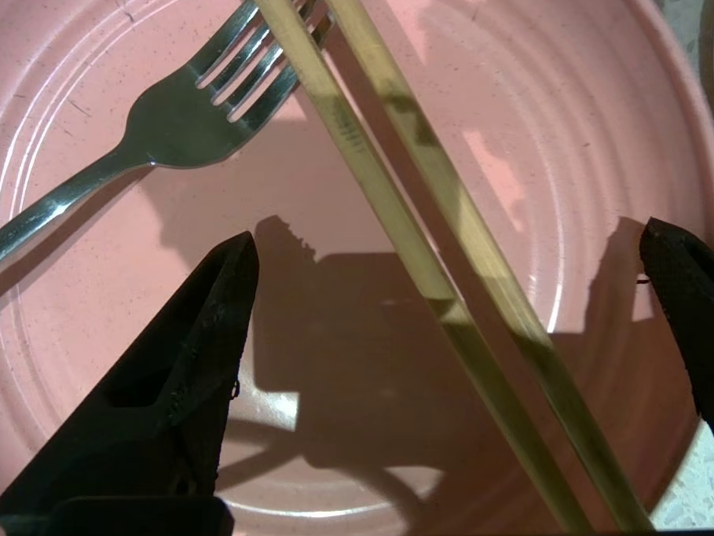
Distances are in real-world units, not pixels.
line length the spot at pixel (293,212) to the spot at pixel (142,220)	4.3 centimeters
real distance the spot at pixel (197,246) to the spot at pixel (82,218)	3.3 centimeters
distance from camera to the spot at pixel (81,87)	15.1 centimeters
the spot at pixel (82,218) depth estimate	15.2 centimeters
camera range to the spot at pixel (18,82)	14.8 centimeters
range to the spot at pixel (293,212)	14.4 centimeters
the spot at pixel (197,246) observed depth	14.8 centimeters
